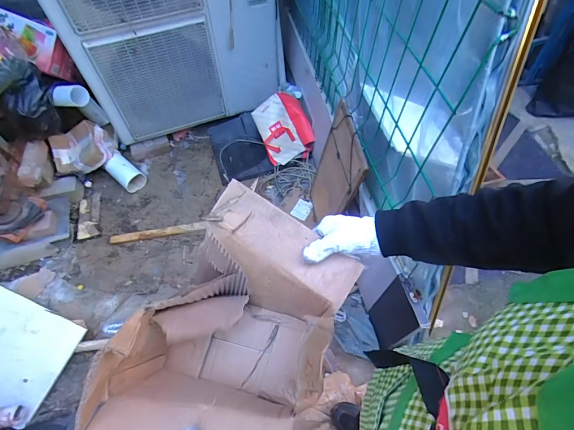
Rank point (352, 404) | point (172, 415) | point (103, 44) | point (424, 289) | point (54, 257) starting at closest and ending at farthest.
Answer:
point (172, 415), point (424, 289), point (352, 404), point (103, 44), point (54, 257)

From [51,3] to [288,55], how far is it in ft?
3.765

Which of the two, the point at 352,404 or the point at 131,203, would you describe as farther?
the point at 131,203

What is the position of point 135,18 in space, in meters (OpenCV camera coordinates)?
(-0.629, -0.817, 1.364)

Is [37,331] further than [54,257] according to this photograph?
No

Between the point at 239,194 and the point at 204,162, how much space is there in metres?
1.450

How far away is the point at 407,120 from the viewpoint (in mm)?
846

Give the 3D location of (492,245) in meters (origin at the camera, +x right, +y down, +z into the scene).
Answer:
(0.245, 0.037, 0.392)

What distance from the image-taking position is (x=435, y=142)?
2.304ft

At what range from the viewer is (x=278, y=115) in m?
1.757

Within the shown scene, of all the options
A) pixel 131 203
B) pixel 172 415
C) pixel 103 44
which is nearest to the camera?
pixel 172 415

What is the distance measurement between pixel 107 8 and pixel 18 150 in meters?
0.762

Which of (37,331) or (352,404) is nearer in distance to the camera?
(352,404)

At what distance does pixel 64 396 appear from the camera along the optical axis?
1.255 meters

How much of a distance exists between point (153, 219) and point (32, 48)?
0.932 meters

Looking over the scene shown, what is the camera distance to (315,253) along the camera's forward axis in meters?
0.482

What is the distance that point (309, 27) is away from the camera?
160.2 cm

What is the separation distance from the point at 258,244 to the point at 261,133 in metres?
1.453

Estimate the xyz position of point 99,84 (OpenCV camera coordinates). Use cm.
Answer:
(-87.9, -61.1, 153.8)

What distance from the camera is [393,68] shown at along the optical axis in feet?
3.237

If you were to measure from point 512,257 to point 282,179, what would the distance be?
1.440 m

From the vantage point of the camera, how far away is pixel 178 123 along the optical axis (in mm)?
1872

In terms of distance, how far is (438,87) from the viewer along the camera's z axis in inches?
26.08
